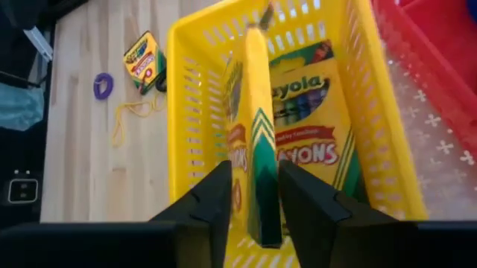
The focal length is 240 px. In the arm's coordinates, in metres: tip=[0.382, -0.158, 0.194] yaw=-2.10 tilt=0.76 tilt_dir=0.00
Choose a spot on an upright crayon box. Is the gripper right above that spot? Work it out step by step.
Upright crayon box: pixel (253, 149)
Spot straight below the gripper: (260, 174)
Offset right in the picture ≈ 0.000 m
Offset up in the picture ≈ 0.009 m
Picture right, in the arm's axes = (cos(yaw), sin(yaw)) = (cos(-2.10), sin(-2.10)) = (-0.505, -0.863)
Picture up, in the arm's axes = (-sin(yaw), cos(yaw)) = (0.863, -0.505)
Move = offset right × picture right + offset up × picture up = 0.000 × (-0.505, -0.863) + 0.009 × (0.863, -0.505) = (0.008, -0.005) m
Goal = tip + move = (0.382, -0.158) + (0.008, -0.005) = (0.390, -0.163) m
Distance to move = √(0.008² + (-0.005)²) = 0.009 m
Lined up (within 0.02 m)? 0.009 < 0.02, so yes
